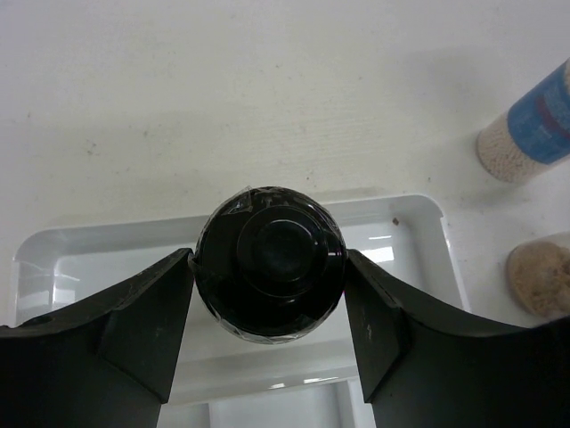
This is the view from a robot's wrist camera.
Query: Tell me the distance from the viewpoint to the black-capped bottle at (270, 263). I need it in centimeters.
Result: approx. 12.0 cm
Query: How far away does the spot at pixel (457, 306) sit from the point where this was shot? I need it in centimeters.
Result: approx. 22.1 cm
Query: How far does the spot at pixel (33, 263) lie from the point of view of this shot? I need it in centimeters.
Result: approx. 20.9 cm
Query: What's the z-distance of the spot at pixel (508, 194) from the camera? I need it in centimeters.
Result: approx. 29.3 cm
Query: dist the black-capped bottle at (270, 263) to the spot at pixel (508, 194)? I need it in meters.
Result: approx. 0.266 m
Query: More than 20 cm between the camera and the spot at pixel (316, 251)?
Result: no
